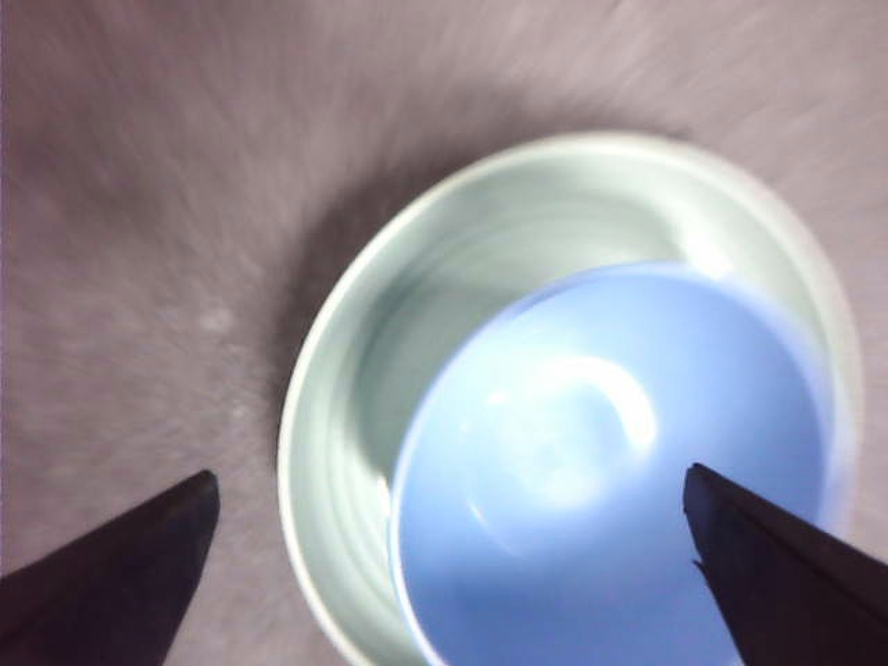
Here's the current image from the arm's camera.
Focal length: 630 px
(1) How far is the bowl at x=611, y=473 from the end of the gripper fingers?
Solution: 0.126 meters
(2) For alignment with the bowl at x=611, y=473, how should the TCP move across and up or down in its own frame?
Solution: right by 0.057 meters; down by 0.059 meters
